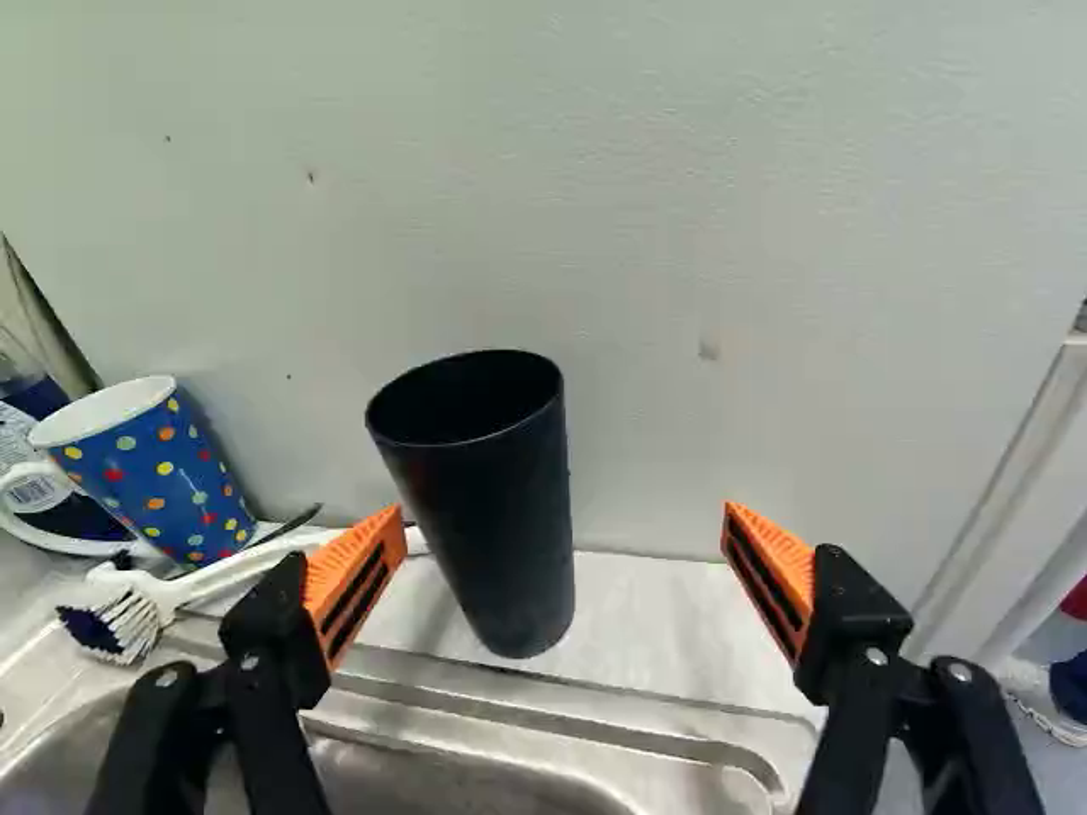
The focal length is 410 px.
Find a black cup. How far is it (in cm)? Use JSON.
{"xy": [500, 528], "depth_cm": 17.3}
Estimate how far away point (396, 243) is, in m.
0.213
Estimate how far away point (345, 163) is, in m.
0.196
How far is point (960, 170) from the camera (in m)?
0.148
